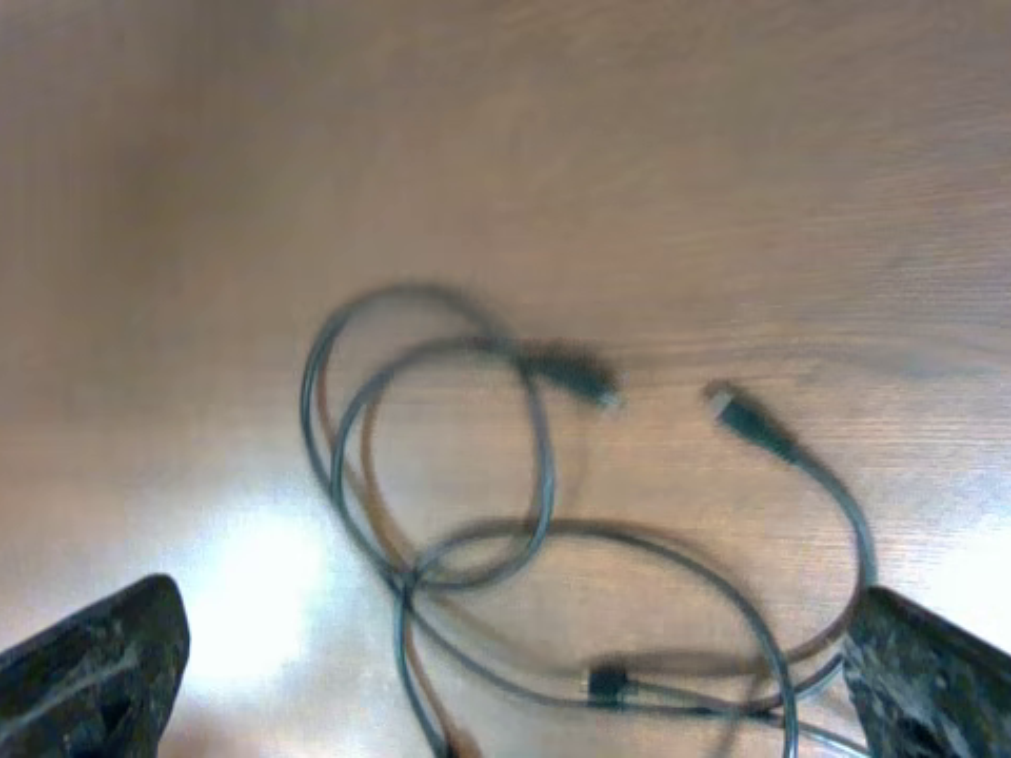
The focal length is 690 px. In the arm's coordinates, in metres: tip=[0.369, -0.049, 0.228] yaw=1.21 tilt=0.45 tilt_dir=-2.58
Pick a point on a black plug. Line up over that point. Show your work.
Black plug: at (742, 413)
Going straight down, the gripper lands at: (712, 375)
Offset right in the image ≈ 0.014 m
Offset up in the image ≈ -0.016 m
Image right, in the arm's axes = (cos(yaw), sin(yaw)) = (cos(1.21), sin(1.21)) = (0.353, 0.936)
Image up, in the arm's axes = (-sin(yaw), cos(yaw)) = (-0.936, 0.353)
Move = offset right * image right + offset up * image up = 0.014 * (0.353, 0.936) + (-0.016) * (-0.936, 0.353) = (0.020, 0.007) m
New position = tip + move = (0.369, -0.049) + (0.020, 0.007) = (0.389, -0.042) m
Distance to move = sqrt(0.020^2 + 0.007^2) = 0.021 m
Lined up to begin with (within 0.02 m)? 0.021 >= 0.02, so no
